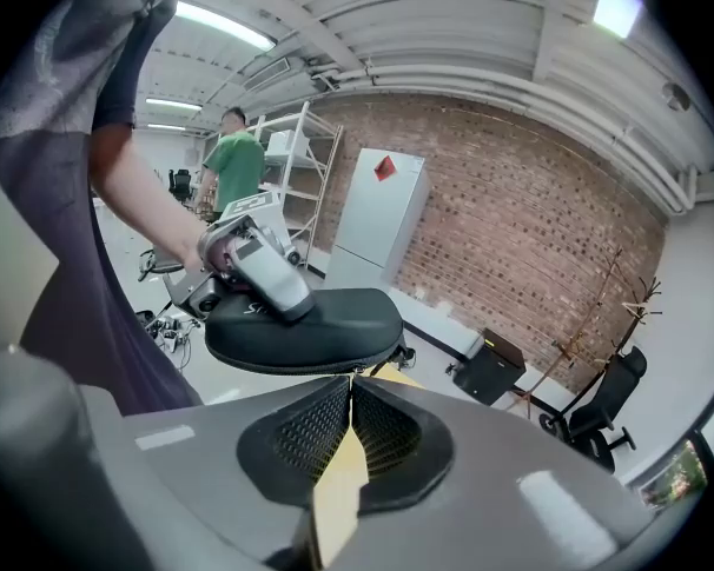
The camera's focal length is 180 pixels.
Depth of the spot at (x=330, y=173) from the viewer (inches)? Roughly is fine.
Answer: 84
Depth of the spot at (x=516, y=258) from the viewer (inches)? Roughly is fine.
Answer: 51
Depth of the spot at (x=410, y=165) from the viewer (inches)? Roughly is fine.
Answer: 43
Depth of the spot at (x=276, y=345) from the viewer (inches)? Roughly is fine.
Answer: 4
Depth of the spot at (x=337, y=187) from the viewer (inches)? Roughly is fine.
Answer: 84
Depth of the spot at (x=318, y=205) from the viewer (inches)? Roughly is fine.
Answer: 89
